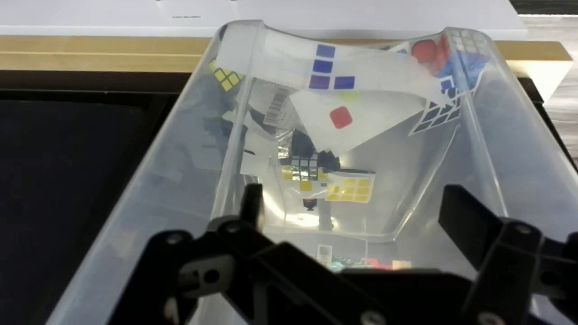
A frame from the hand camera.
What's the length of the vector from the point at (17,148) to the point at (124,153), in meters? A rough figure will do. Use a full sentence. The segment joining the point at (17,148) and the point at (124,153) has a length of 0.12 m.
i need the depth for the point at (183,294)
Measure in meters. A rough figure will do. Use a full sentence. Seen from the camera, the point at (183,294) lies at a depth of 0.10 m.
The point at (17,148) is how far from the camera, in meters? A rough figure will do. Use a full sentence. The distance between the lens and the point at (17,148) is 0.34 m.
the point at (192,67) further from lens than the point at (124,153)
Return a boolean. True
Give me the depth of the point at (254,216). Measure in meters. A rough figure will do. Use a full sentence. The camera is separated from the point at (254,216) by 0.13 m.
